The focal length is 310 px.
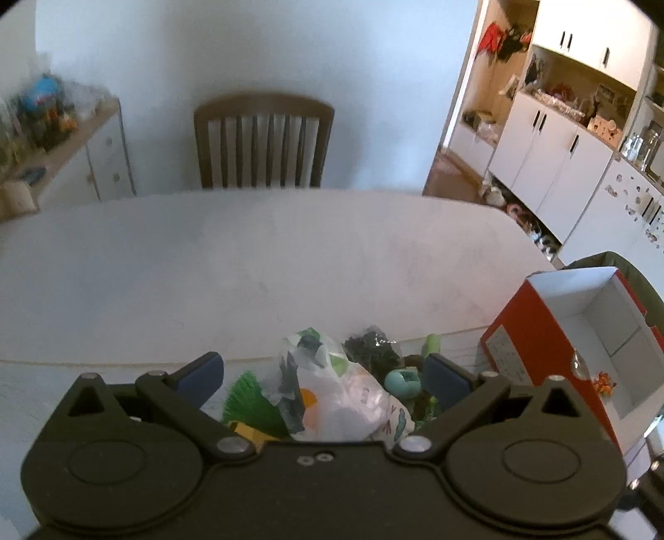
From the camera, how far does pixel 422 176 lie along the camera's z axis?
1.34m

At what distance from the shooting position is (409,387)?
0.841ft

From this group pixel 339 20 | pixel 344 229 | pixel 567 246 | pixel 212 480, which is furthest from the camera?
pixel 567 246

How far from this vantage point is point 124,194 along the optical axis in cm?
91.8

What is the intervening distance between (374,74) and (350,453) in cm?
120.3

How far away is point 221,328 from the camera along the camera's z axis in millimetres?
305

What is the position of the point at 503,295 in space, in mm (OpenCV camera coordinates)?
(260, 19, 401)

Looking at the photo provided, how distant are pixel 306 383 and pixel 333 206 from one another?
1.132ft

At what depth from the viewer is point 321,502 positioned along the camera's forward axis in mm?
43

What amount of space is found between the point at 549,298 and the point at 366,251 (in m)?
0.26

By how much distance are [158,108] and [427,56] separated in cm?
100.6

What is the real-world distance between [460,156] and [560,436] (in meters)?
3.15

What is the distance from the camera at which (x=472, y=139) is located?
244.3 cm

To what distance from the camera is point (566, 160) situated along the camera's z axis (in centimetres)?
151.6

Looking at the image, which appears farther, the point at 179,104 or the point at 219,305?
the point at 179,104

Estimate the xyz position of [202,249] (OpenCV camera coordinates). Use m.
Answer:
(-0.161, -0.043, 0.378)

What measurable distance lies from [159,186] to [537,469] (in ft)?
4.29

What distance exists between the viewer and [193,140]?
0.97m

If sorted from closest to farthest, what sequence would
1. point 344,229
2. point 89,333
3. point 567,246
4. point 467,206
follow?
1. point 89,333
2. point 344,229
3. point 467,206
4. point 567,246

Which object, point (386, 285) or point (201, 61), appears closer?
point (386, 285)

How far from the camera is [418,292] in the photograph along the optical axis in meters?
0.38

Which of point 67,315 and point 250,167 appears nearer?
point 67,315

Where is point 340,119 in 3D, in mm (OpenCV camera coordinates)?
(55, -618, 1060)
